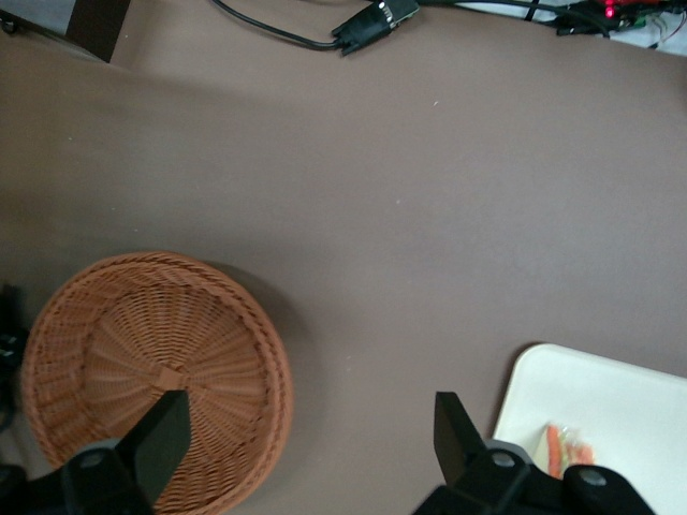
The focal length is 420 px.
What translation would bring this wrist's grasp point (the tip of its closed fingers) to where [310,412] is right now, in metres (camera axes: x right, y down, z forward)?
(-0.029, 0.121, 0.318)

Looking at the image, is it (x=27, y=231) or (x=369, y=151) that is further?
(x=27, y=231)

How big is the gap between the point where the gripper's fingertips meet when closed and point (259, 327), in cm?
26.4

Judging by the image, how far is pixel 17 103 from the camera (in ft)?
1.565

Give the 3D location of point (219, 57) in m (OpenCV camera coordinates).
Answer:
(-0.141, -0.229, 0.460)

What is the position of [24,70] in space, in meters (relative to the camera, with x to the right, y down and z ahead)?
(-0.368, -0.220, 0.474)

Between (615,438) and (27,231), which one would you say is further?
(27,231)

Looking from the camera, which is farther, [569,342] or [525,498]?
[569,342]

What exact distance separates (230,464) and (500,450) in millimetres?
433

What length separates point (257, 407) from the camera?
46.8cm

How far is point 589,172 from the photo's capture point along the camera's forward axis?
0.443m

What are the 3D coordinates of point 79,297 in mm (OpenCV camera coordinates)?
(-285, 37, 442)

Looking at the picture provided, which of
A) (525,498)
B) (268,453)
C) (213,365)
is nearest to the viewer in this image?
(525,498)

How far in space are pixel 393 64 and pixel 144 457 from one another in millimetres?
441

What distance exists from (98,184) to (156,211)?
0.249 ft

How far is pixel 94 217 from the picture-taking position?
0.481 meters

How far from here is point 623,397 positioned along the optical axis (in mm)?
454

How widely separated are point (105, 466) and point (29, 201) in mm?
509

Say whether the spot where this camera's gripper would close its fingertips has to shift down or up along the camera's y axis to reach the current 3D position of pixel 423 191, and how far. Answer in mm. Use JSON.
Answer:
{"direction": "up", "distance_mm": 131}

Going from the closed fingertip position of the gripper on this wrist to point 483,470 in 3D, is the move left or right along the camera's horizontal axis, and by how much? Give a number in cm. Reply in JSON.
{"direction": "right", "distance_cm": 4.5}

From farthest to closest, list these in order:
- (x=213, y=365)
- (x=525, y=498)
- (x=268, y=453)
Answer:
1. (x=213, y=365)
2. (x=268, y=453)
3. (x=525, y=498)

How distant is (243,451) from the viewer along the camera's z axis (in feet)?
1.524

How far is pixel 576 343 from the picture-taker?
17.95 inches

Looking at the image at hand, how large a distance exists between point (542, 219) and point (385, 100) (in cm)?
21.4

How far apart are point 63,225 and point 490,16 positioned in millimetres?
532

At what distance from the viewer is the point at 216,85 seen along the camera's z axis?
462 mm

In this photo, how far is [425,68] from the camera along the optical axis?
447mm
